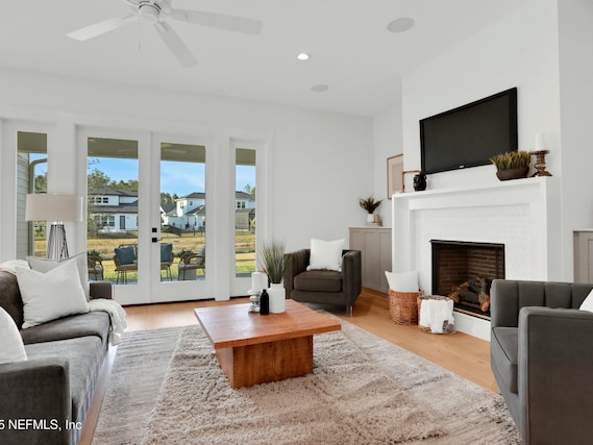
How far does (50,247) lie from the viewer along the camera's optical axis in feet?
12.5

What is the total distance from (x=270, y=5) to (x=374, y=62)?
1473 mm

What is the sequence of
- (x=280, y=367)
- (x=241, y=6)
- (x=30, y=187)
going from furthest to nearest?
1. (x=30, y=187)
2. (x=241, y=6)
3. (x=280, y=367)

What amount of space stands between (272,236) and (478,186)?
9.39 ft

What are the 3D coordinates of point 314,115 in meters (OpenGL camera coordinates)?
(0.28, 1.67, -5.42)

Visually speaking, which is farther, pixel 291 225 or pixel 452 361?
pixel 291 225

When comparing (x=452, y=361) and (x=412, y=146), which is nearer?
(x=452, y=361)

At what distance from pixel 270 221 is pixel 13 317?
10.8 feet

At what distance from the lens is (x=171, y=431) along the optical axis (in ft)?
5.69

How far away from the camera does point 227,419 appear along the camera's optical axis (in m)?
1.85

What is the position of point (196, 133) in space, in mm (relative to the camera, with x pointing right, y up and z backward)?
(-1356, 1203, -4741)

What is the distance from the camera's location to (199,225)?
15.9ft

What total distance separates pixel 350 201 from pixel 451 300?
2577mm

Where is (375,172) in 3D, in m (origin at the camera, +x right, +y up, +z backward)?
(1.31, 0.83, -5.74)

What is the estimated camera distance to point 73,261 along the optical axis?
268 centimetres

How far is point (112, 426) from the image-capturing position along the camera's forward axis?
1819mm

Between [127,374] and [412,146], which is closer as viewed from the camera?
[127,374]

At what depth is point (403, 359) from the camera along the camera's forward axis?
265 cm

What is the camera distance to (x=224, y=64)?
3.88 metres

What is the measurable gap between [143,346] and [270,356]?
1361 millimetres

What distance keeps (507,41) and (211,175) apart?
368 centimetres

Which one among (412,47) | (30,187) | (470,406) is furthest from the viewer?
(30,187)

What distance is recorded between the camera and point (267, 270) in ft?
8.67
